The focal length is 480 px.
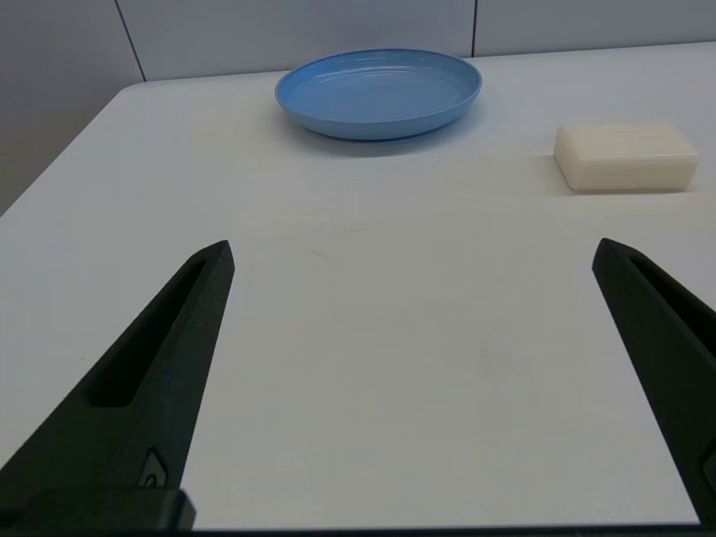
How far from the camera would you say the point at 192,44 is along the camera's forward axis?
1.923 ft

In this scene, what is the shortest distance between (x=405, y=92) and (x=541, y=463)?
16.09 inches

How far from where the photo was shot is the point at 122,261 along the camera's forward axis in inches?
13.07

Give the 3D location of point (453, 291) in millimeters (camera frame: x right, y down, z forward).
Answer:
(56, 14, 279)

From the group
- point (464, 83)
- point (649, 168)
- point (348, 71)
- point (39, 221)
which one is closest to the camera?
point (649, 168)

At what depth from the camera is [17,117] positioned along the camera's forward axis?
641mm

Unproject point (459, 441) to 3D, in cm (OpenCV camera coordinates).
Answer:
(4.5, 7.6, 20.8)

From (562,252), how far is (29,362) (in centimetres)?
31.5

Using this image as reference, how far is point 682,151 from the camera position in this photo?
0.323 meters

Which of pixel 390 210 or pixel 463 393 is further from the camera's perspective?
pixel 390 210

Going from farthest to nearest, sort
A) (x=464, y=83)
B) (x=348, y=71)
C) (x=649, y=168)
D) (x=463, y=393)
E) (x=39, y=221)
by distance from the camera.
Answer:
(x=348, y=71), (x=464, y=83), (x=39, y=221), (x=649, y=168), (x=463, y=393)

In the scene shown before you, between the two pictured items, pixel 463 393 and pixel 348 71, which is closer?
pixel 463 393

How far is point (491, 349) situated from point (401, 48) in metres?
0.415

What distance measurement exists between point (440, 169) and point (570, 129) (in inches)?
4.06

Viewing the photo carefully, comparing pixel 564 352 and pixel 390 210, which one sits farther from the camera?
pixel 390 210

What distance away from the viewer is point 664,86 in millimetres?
478

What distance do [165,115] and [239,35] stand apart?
0.462 ft

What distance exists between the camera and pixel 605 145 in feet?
1.109

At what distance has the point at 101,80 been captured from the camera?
0.612 meters

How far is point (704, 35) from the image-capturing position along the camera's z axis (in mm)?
568

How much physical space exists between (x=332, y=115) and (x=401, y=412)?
1.110 feet

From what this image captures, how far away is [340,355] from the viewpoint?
0.251 metres

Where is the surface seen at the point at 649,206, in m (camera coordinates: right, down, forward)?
(0.203, -0.043, 0.324)
